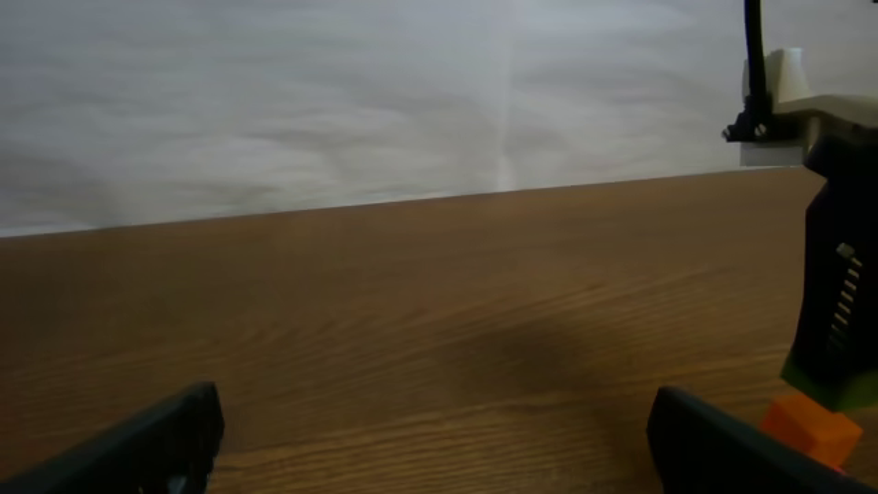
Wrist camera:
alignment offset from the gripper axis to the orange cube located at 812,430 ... 18.3 centimetres right, 10.2 centimetres down
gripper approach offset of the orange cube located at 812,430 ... 9.5 centimetres
